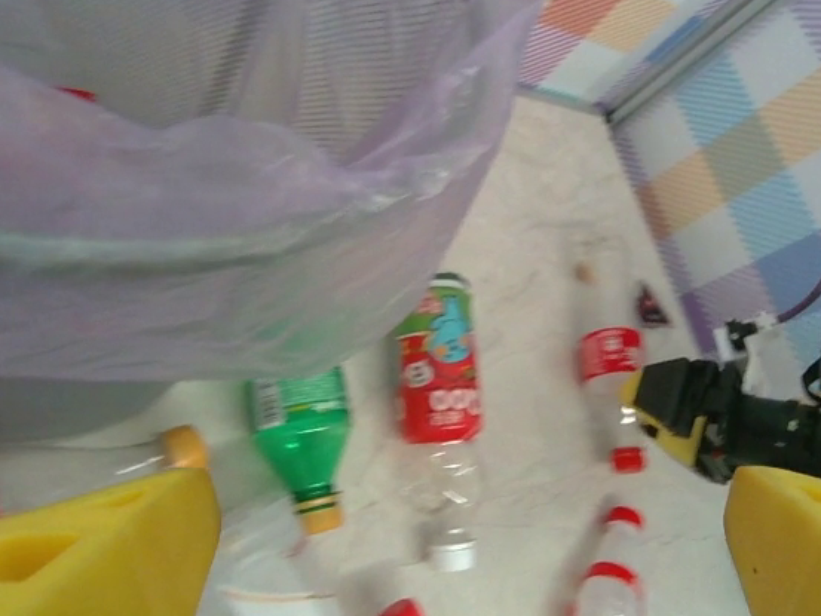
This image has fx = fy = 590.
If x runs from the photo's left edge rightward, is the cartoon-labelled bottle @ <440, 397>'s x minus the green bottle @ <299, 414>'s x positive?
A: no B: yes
B: yes
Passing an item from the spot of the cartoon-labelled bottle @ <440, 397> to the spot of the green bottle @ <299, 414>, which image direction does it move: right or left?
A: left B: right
A: left
